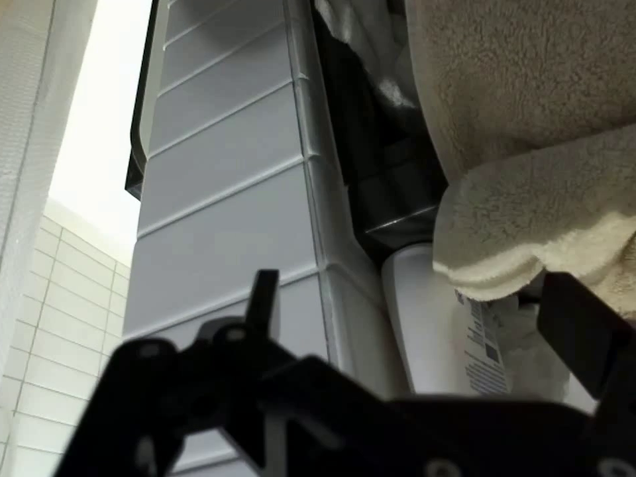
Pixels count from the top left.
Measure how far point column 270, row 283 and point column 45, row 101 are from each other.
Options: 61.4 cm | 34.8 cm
61.4 cm

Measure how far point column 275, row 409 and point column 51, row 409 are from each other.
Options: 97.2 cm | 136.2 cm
136.2 cm

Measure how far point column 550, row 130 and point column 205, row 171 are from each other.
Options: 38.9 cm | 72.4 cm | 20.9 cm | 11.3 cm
20.9 cm

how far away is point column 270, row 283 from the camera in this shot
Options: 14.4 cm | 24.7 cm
14.4 cm

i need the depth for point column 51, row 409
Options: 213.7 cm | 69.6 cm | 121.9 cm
121.9 cm

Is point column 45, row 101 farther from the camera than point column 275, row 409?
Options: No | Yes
Yes

